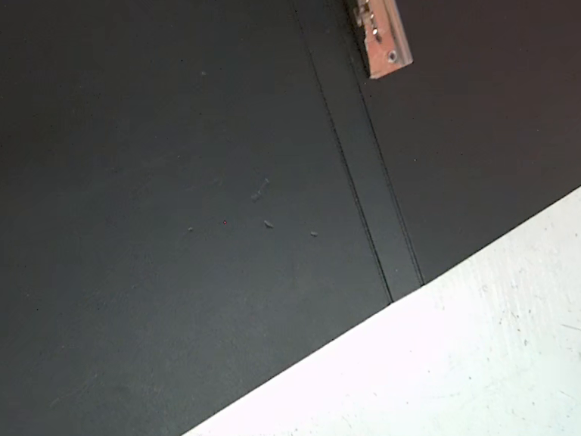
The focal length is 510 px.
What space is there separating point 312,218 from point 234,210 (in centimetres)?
4.2

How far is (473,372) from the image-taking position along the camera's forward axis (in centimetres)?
30.8

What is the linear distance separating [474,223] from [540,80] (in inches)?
3.53

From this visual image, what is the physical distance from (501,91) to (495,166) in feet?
0.129

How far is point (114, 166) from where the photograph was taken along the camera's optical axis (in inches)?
8.20

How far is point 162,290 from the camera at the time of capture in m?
0.221

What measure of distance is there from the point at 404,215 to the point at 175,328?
0.132 metres

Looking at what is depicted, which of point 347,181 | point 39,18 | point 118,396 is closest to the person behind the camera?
point 39,18

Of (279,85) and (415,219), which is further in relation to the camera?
(415,219)

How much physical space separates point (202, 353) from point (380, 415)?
0.106m

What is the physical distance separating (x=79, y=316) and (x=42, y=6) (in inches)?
4.77

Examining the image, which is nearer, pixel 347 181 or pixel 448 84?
pixel 347 181

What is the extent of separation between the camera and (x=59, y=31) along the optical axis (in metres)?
0.195

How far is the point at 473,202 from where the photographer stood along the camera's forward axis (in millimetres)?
301

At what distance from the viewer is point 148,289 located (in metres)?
0.218

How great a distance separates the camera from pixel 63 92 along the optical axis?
19.7 centimetres

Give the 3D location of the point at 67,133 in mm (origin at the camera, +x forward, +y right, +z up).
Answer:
(198, -93, 33)

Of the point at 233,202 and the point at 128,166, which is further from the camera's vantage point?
the point at 233,202

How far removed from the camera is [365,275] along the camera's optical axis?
0.887 feet

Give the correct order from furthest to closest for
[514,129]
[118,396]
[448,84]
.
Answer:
[514,129] → [448,84] → [118,396]

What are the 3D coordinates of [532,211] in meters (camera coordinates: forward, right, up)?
(0.322, 0.136, 0.004)

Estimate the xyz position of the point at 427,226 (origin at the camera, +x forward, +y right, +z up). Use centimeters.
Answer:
(28.7, 6.9, -0.4)

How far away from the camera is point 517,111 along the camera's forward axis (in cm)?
31.4
